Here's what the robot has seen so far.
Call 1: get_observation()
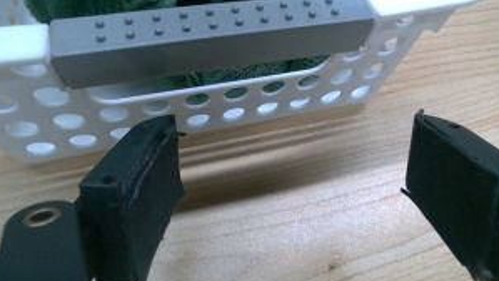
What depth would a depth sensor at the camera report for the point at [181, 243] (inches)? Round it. 5 inches
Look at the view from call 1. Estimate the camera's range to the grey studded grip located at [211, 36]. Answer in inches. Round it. 3 inches
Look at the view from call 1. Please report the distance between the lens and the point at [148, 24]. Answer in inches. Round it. 3 inches
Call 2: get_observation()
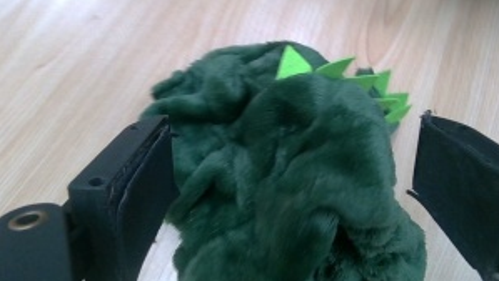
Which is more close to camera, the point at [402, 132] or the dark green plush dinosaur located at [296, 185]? the dark green plush dinosaur located at [296, 185]
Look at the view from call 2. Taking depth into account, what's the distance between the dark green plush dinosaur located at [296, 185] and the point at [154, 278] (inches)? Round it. 5 inches
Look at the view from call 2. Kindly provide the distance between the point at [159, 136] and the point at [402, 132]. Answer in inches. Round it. 8 inches
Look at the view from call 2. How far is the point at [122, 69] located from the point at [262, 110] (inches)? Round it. 6 inches
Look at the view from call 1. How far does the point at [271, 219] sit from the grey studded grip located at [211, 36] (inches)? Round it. 3 inches
